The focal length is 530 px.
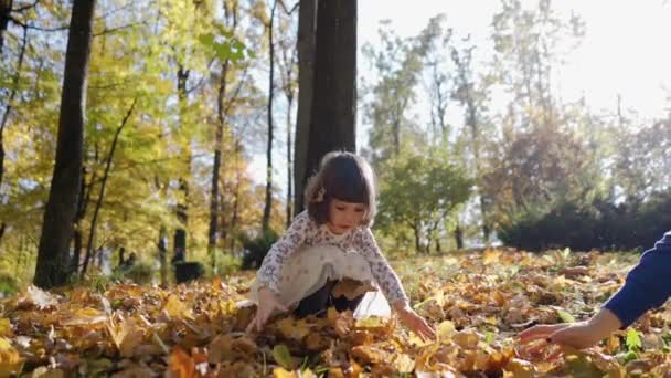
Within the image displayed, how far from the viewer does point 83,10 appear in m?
5.32

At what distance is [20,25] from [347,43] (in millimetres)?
6440

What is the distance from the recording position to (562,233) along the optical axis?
9320mm

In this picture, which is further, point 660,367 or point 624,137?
point 624,137

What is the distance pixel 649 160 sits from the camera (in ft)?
54.4

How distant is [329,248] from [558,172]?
55.6ft

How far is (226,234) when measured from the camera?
21.8m

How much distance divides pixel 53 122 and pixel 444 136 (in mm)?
14275

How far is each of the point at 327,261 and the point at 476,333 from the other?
0.64 meters

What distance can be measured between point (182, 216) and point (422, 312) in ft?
45.1

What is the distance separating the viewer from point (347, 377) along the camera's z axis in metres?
1.46

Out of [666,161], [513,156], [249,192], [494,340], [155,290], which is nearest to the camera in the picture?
[494,340]

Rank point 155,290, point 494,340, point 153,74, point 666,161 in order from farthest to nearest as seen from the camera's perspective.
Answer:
1. point 666,161
2. point 153,74
3. point 155,290
4. point 494,340

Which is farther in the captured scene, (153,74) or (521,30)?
(521,30)

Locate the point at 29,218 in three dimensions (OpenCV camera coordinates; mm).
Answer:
(-6130, 585, 10570)

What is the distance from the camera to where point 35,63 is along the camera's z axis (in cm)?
886

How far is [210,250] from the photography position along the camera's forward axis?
13.0m

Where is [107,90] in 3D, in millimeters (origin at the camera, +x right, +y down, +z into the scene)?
(-3854, -1670, 8930)

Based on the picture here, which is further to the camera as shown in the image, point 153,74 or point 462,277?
point 153,74

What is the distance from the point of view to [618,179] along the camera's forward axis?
11523 millimetres

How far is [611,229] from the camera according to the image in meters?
8.88

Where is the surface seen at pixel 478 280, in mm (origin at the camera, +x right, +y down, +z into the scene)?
(962, 613, 3555)

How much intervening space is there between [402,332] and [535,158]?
690 inches
